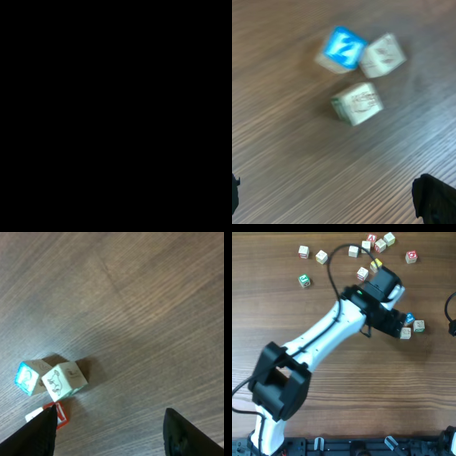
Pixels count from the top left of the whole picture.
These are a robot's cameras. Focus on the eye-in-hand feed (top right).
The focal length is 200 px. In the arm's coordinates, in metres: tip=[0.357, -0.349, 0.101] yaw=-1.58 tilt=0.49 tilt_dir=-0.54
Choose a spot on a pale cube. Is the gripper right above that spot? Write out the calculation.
Pale cube: pixel (382, 56)
Going straight down, the gripper lands at: (299, 142)
Error right in the image ≈ 0.072 m
Error up in the image ≈ 0.083 m
Image right, in the arm's axes = (cos(yaw), sin(yaw)) = (cos(-1.58), sin(-1.58)) = (-0.009, -1.000)
Image up, in the arm's axes = (-sin(yaw), cos(yaw)) = (1.000, -0.009)
Move = error right × image right + error up × image up = 0.072 × (-0.009, -1.000) + 0.083 × (1.000, -0.009) = (0.082, -0.073) m
New position = tip + move = (0.357, -0.349) + (0.082, -0.073) = (0.439, -0.422) m
Distance to move = √(0.082² + (-0.073)²) = 0.110 m
Lined up (within 0.02 m)? 0.110 ≥ 0.02, so no
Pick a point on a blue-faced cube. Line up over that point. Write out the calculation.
Blue-faced cube: pixel (343, 48)
Going straight down, the gripper lands at: (299, 142)
Error right in the image ≈ 0.034 m
Error up in the image ≈ 0.086 m
Image right, in the arm's axes = (cos(yaw), sin(yaw)) = (cos(-1.58), sin(-1.58)) = (-0.009, -1.000)
Image up, in the arm's axes = (-sin(yaw), cos(yaw)) = (1.000, -0.009)
Move = error right × image right + error up × image up = 0.034 × (-0.009, -1.000) + 0.086 × (1.000, -0.009) = (0.086, -0.035) m
New position = tip + move = (0.357, -0.349) + (0.086, -0.035) = (0.443, -0.384) m
Distance to move = √(0.086² + (-0.035)²) = 0.093 m
Lined up to begin with (within 0.02 m)? 0.093 ≥ 0.02, so no
